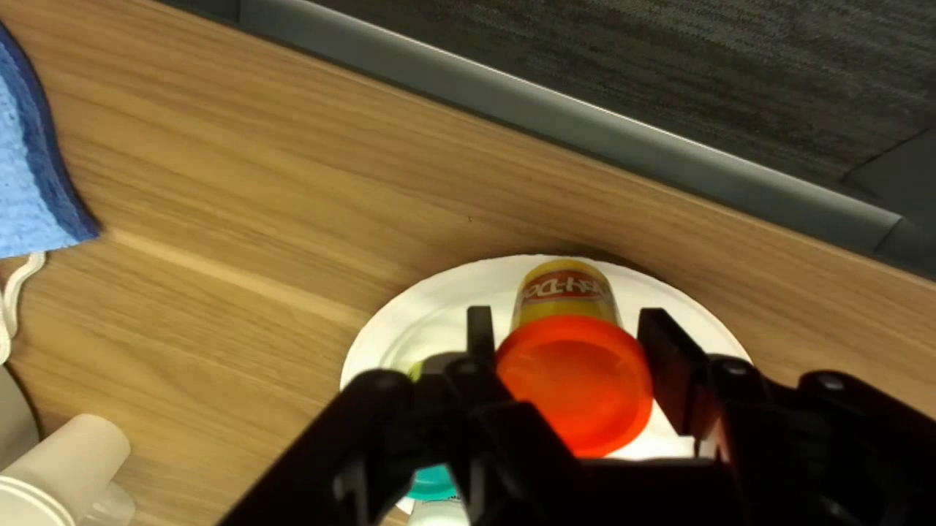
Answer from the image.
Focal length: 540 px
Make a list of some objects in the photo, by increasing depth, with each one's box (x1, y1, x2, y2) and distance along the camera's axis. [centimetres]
1. blue cloth: [0, 24, 99, 259]; 26.3 cm
2. white plate: [340, 255, 750, 460]; 26.7 cm
3. white plastic cup: [0, 414, 130, 524]; 34.3 cm

